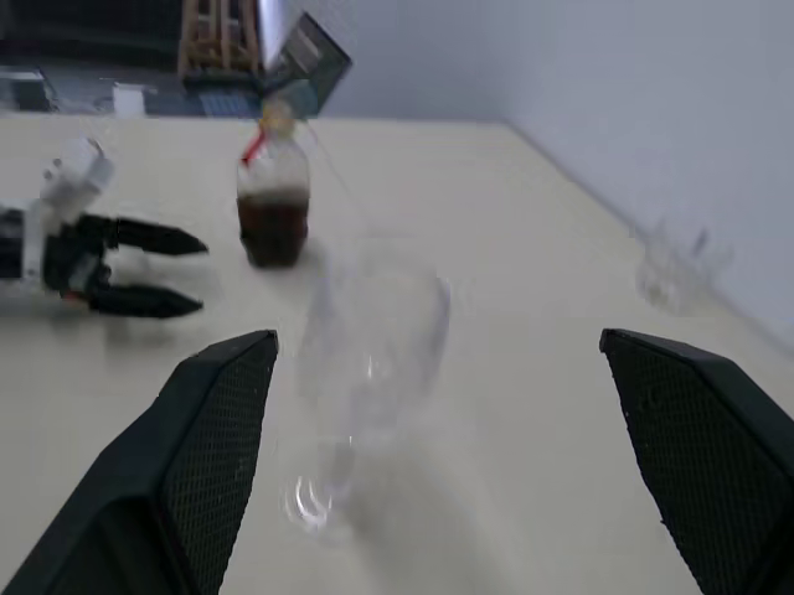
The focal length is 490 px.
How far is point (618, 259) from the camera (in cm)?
62.9
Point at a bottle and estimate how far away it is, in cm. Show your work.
Location: (274, 186)
Edge pixels: (273, 104), (273, 267)
Size in the image = 267 - 104 = 163 px
Real size ≈ 15.0 cm
Distance = focal length · real size / size in the image = 490 · 15.0 / 163 = 45.1 cm
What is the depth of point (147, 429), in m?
0.06
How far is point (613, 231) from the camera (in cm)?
69.3
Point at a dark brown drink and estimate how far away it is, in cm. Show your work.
Location: (274, 216)
Edge pixels: (241, 230), (307, 226)
Size in the image = √((307 - 241)² + (230 - 226)²) = 66 px
Real size ≈ 6.1 cm
Distance = focal length · real size / size in the image = 490 · 6.1 / 66 = 45.3 cm
